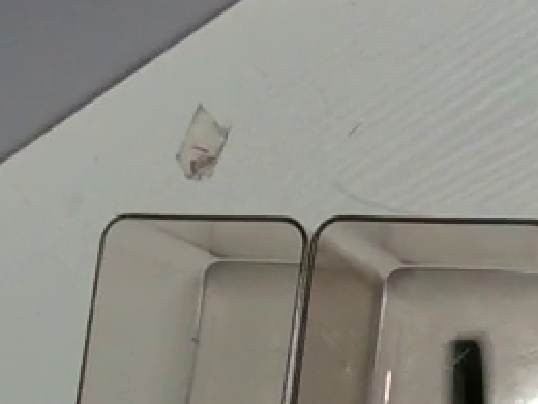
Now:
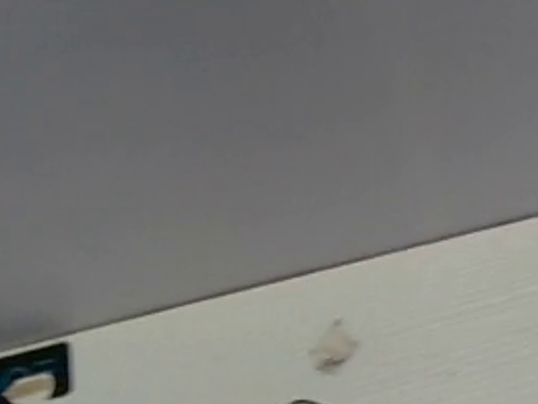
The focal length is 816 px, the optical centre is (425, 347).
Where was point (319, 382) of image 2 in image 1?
[190, 193]
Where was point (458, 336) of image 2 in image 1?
[350, 78]
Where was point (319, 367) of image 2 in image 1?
[189, 175]
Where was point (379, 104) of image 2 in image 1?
out of view
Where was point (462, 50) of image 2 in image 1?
out of view
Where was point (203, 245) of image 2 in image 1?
out of view
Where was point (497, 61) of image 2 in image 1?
out of view
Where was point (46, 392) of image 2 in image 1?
out of view
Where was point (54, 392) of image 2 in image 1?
out of view
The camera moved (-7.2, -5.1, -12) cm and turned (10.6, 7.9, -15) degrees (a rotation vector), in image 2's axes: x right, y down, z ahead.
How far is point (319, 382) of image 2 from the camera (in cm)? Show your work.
In image 1: (190, 193)
Lens distortion: small
Without the rotation = (190, 193) rotated by (-10.6, -7.9, 15) degrees = (101, 269)
Parallax in x = 101 − 319 = -218 px
Pixels from centre = 101 − 425 = -324 px
Depth = (focal length × move right − pixels from centre × move ahead) / parallax = (816 × (-7.2) − (-324) × (-12)) / (-218) = (-5875.2 − 3888) / (-218) = -9763.2 / (-218) = 44.8 cm
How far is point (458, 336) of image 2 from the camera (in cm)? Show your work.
In image 1: (350, 78)
Lens distortion: small
Without the rotation = (350, 78) rotated by (-10.6, -7.9, 15) degrees = (293, 209)
Parallax in x = 293 − 458 = -165 px
Pixels from centre = 293 − 425 = -132 px
Depth = (focal length × move right − pixels from centre × move ahead) / parallax = (816 × (-7.2) − (-132) × (-12)) / (-165) = (-5875.2 − 1584) / (-165) = -7459.2 / (-165) = 45.2 cm
